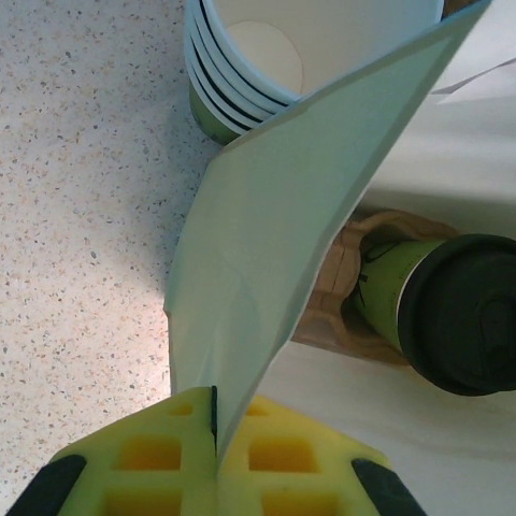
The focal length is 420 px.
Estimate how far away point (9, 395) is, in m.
0.309
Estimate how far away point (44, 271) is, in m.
0.304
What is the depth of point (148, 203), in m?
0.309
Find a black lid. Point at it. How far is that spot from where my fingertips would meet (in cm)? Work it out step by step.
Where the fingertips would meet: pixel (217, 411), depth ≈ 9.3 cm
Black lid: pixel (477, 301), depth ≈ 21.1 cm
Forward = object depth - fingertip depth = 21.1 - 9.3 = 11.8 cm
Right of the fingertips ≈ 13.4 cm
Down from the fingertips ≈ -1.2 cm
Total distance = √(forward² + right² + down²) = √(11.8² + 13.4² + (-1.2)²) = 17.9 cm
